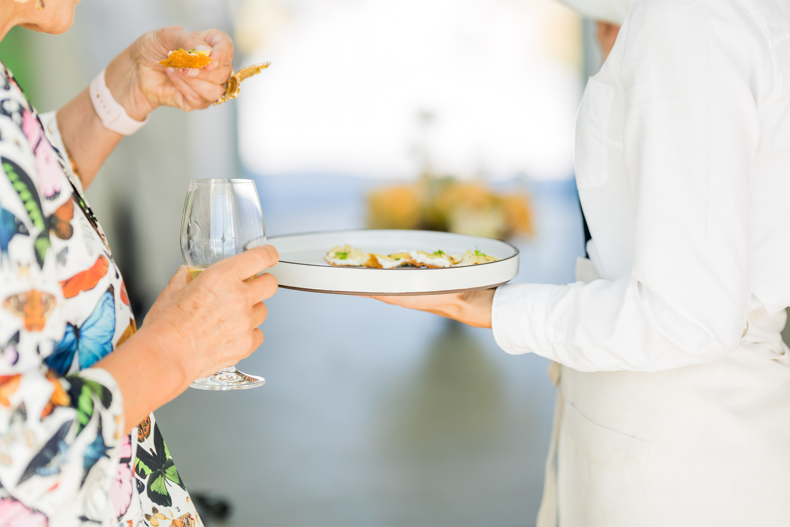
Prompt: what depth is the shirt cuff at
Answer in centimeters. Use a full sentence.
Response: The distance from the camera to the shirt cuff comes out to 75.6 centimetres.

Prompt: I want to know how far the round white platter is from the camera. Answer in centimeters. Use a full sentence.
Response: The round white platter sits 68.4 centimetres from the camera.

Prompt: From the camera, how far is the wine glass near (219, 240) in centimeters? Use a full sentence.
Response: The range from the camera to the wine glass near (219, 240) is 68.2 centimetres.

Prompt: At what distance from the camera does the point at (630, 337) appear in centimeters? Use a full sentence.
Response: The range from the camera to the point at (630, 337) is 68.4 centimetres.

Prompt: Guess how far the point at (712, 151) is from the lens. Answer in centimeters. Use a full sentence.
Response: The point at (712, 151) lies at roughly 61.6 centimetres from the camera.

